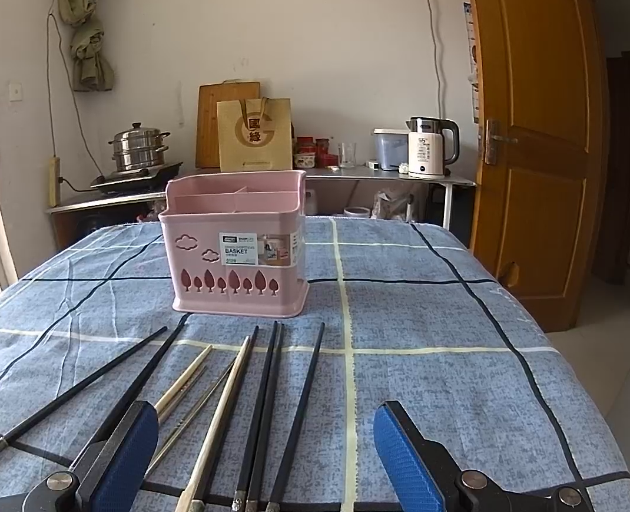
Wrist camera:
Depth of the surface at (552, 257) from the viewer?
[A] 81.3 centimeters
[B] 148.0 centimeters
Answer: [B]
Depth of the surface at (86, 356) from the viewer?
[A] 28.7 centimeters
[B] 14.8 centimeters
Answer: [A]
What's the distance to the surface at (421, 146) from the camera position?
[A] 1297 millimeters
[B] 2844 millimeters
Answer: [A]
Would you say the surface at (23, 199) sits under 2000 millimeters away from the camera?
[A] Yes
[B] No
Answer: [A]
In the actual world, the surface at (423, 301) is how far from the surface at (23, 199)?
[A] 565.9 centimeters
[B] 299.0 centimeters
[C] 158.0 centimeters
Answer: [C]
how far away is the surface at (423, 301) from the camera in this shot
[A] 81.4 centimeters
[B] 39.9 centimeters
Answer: [B]
